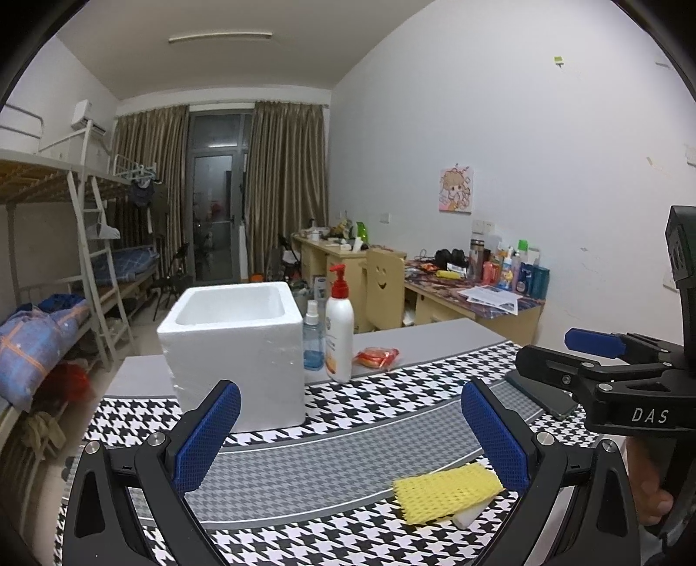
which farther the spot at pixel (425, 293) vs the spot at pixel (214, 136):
spot at pixel (214, 136)
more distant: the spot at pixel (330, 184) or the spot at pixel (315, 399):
spot at pixel (330, 184)
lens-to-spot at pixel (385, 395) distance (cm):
42
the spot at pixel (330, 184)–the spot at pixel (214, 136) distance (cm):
192
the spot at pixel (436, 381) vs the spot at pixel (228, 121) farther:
spot at pixel (228, 121)
